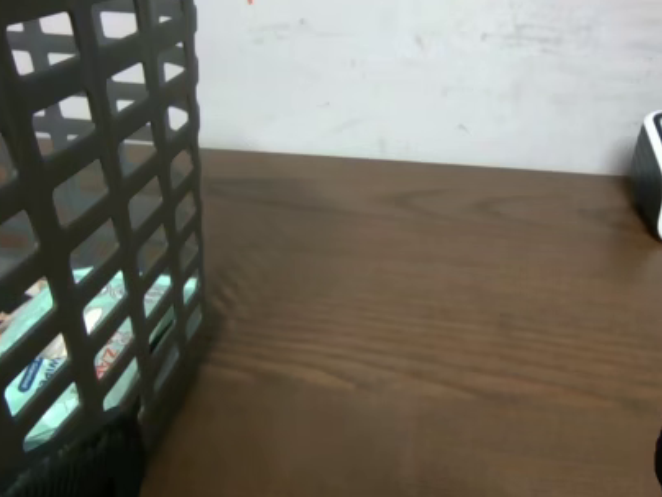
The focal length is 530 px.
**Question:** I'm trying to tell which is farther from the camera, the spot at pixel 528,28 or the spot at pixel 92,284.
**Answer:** The spot at pixel 528,28

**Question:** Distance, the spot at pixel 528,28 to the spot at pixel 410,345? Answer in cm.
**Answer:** 35.5 centimeters

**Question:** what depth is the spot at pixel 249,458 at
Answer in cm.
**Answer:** 28.2 centimeters

